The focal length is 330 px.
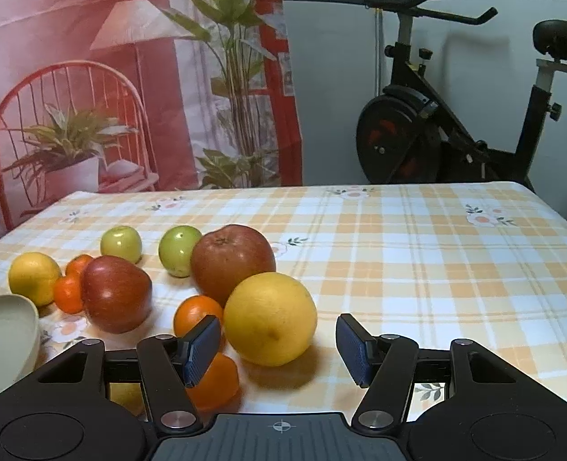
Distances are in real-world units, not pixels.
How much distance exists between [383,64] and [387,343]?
1.70 metres

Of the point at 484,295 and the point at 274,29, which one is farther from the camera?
the point at 274,29

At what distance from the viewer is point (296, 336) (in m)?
0.17

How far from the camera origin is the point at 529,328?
0.18m

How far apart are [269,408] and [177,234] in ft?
0.59

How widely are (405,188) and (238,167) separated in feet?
2.08

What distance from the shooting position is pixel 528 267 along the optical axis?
24.2 cm

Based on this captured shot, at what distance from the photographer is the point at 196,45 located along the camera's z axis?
785 mm

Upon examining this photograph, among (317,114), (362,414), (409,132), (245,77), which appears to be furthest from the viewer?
(317,114)

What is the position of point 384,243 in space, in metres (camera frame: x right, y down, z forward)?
(0.097, 0.012, 0.315)

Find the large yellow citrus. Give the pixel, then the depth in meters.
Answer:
(270, 325), 0.171 meters

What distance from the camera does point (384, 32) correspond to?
56.46 inches

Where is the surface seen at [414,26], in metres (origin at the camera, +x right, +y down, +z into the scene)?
(0.605, -0.947, 1.256)

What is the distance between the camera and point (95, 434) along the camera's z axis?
45 millimetres

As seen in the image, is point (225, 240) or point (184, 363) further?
point (225, 240)

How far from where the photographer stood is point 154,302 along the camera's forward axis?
0.27m

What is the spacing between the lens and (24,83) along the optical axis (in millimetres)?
531

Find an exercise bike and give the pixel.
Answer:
[451, 126]

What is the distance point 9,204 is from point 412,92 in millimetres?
1329
